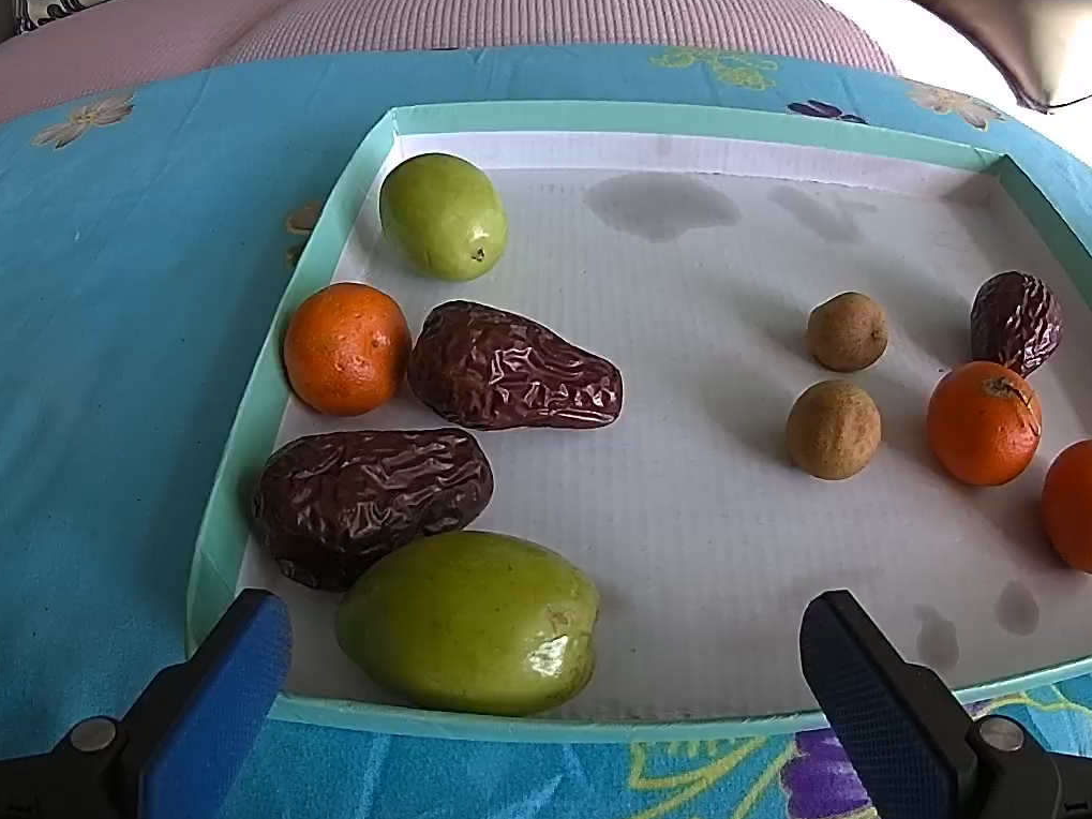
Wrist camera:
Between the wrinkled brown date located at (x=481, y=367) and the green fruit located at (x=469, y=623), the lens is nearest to the green fruit.
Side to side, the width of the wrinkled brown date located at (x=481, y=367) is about 0.029 metres.
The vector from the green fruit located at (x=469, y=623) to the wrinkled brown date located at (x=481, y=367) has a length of 0.070 metres.
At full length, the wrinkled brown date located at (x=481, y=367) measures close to 0.055 metres.
